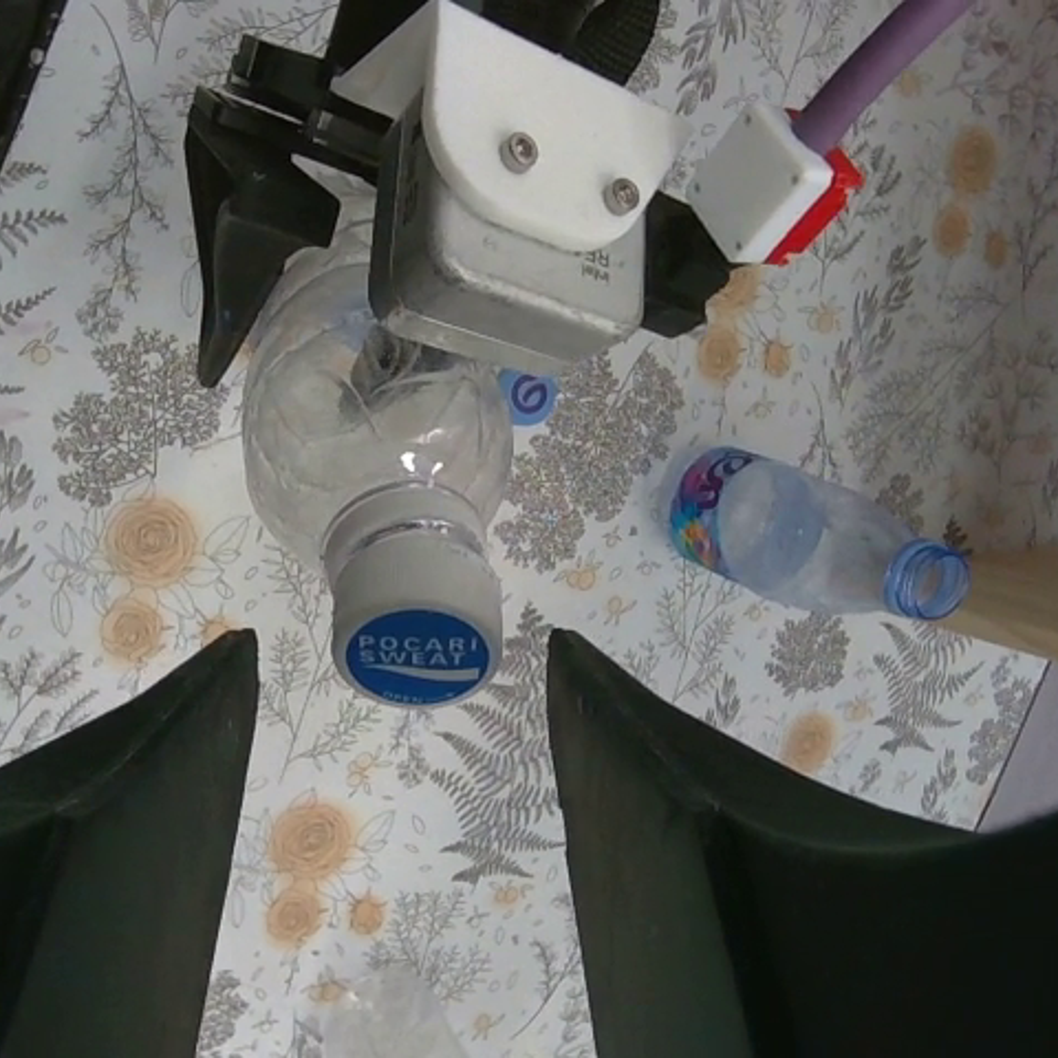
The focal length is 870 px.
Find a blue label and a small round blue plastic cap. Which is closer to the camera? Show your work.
Blue label: pixel (415, 655), depth ≈ 14.9 cm
Small round blue plastic cap: pixel (929, 574), depth ≈ 32.8 cm
Compare the depths: 14.9 < 32.8
Closer: blue label
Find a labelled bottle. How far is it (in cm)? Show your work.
Pixel: (796, 538)
Edge pixels: (790, 604), (836, 485)
Span in the image = √((836 - 790)² + (604 - 485)²) = 128 px
Physical span ≈ 5.6 cm
Distance from the camera = focal length · physical span / span in the image = 870 · 5.6 / 128 = 38.1 cm
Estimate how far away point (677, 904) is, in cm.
7.7
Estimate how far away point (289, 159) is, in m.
0.207
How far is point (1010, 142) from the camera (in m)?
0.508
